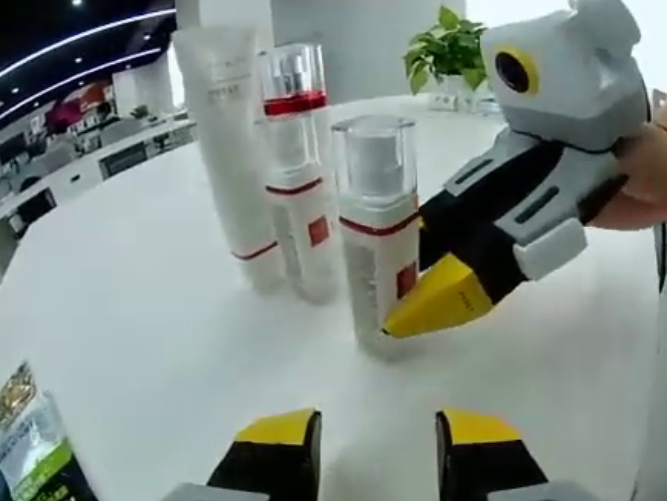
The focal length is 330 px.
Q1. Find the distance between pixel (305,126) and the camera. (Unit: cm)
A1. roughly 17.4 centimeters

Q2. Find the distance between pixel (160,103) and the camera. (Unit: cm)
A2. roughly 439.3 centimeters

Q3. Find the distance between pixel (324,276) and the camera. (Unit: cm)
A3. roughly 21.2 centimeters

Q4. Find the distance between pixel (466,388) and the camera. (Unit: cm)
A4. roughly 14.4 centimeters

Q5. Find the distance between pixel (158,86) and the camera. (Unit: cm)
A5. roughly 427.2 centimeters

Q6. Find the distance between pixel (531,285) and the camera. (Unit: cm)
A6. roughly 20.1 centimeters

